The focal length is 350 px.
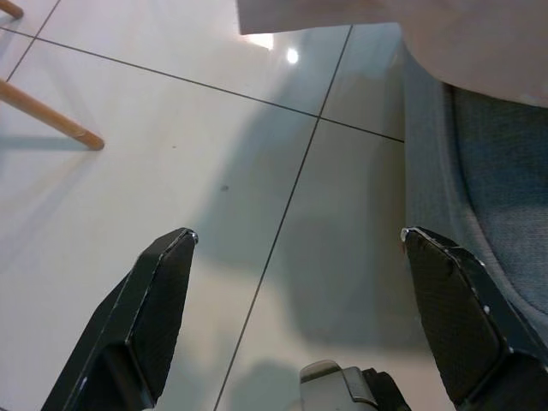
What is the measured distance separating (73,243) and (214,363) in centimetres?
30.1

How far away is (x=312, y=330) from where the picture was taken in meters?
0.507

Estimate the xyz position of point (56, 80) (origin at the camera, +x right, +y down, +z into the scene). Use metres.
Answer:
(-0.428, -0.239, 0.675)

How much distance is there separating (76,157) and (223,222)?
29.4 cm

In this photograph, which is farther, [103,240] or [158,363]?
[103,240]

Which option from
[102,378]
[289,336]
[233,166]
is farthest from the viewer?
[233,166]

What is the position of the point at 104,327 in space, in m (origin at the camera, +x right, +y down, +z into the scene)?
(-0.034, 0.024, 0.068)

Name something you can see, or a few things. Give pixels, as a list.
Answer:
- grey seat (479, 163)

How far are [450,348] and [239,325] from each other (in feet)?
1.521

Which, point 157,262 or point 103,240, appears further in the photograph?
point 103,240

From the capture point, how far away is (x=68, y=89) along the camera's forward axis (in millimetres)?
666

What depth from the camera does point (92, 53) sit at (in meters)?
0.702

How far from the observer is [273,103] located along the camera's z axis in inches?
25.97

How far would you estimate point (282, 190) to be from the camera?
59.5cm

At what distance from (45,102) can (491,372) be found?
0.786 m

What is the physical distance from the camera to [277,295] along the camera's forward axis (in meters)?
0.528

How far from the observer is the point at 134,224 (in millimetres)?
574

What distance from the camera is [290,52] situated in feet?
2.287
